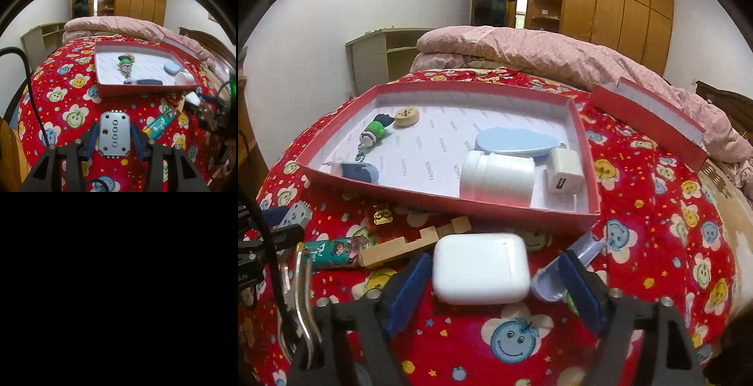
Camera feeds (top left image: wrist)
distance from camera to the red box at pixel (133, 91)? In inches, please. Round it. around 5 inches
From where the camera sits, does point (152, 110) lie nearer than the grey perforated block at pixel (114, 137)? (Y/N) N
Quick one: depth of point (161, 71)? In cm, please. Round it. around 21 centimetres
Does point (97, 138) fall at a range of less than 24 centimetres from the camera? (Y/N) Y
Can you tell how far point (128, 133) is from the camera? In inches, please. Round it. around 4 inches
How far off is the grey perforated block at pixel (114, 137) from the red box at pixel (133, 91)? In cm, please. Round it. around 7 centimetres
